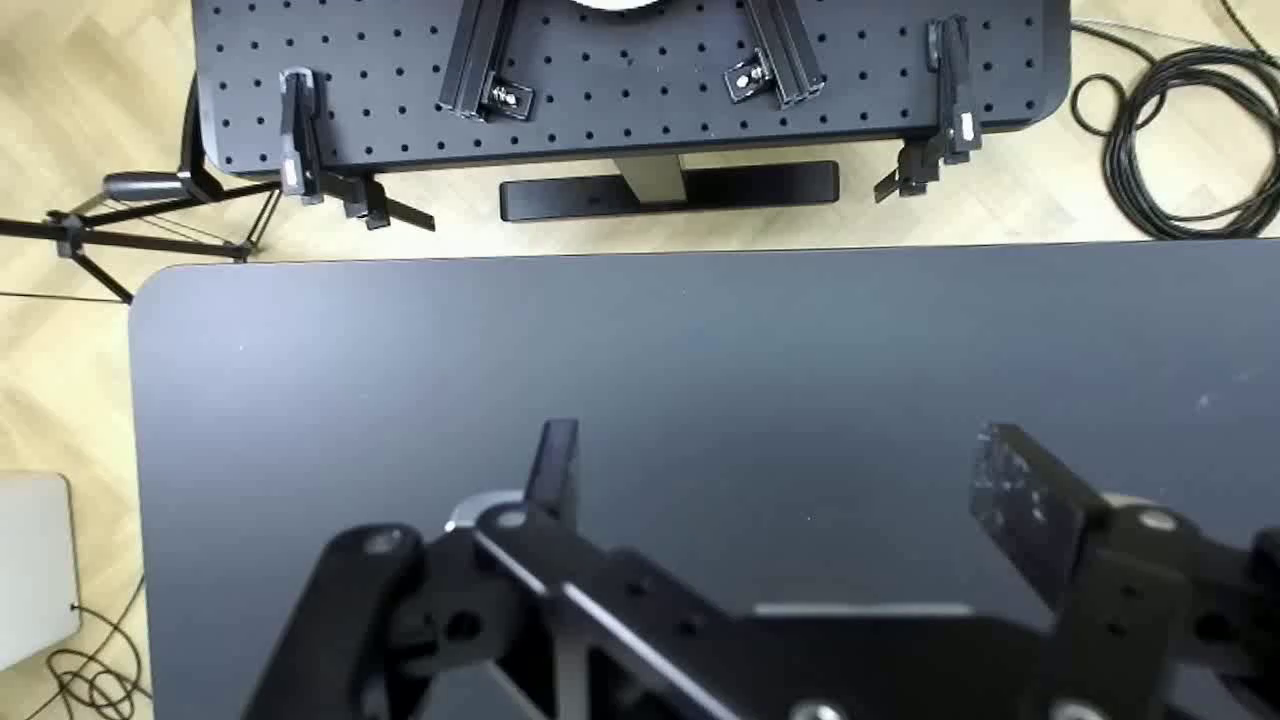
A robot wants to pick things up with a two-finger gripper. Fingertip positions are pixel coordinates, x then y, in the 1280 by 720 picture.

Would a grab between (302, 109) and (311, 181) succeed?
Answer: No

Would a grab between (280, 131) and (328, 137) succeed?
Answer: Yes

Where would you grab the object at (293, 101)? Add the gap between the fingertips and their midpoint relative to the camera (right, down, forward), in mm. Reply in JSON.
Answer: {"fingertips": [[273, 152], [340, 137]], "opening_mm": 57, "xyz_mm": [-271, -176, 591]}

